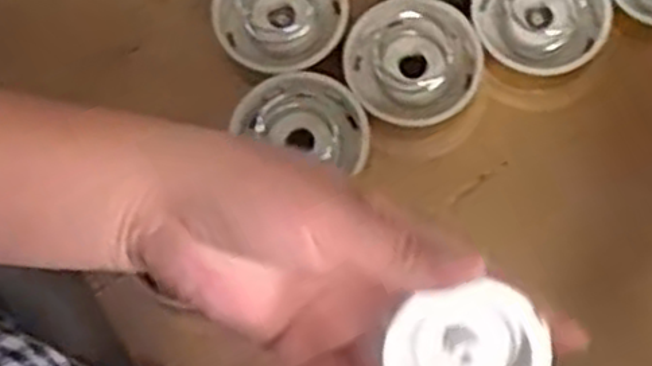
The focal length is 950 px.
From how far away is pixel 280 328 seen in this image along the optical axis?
14.46 inches

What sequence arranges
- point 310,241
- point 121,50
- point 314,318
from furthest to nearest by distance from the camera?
point 121,50
point 314,318
point 310,241

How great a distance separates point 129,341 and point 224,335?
0.154ft

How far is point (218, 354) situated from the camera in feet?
1.521

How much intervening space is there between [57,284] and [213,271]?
0.163 meters

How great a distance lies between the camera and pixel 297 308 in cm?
36.4

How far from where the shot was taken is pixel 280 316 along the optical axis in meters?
0.364

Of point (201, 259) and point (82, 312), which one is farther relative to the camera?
point (82, 312)

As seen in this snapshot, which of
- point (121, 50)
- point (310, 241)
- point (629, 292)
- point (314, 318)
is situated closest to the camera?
point (310, 241)

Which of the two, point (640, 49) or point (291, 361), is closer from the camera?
point (291, 361)

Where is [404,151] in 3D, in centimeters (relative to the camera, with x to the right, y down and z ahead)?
(4.0, -1.6, 48.0)

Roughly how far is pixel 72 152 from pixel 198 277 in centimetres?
6.6

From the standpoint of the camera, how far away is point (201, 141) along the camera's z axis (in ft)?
1.152

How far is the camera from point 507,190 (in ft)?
1.562

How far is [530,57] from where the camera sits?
1.531 feet

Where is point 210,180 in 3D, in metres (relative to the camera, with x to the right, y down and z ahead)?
(-0.042, -0.001, 0.345)

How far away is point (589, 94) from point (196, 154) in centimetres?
23.1

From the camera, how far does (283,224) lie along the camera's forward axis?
0.333 meters

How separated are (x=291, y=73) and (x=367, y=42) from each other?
4.4cm

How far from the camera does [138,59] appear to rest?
522 millimetres

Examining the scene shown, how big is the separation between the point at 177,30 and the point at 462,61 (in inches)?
6.25

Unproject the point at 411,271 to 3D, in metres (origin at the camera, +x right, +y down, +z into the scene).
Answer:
(0.029, 0.030, 0.324)

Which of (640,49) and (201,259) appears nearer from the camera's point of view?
(201,259)
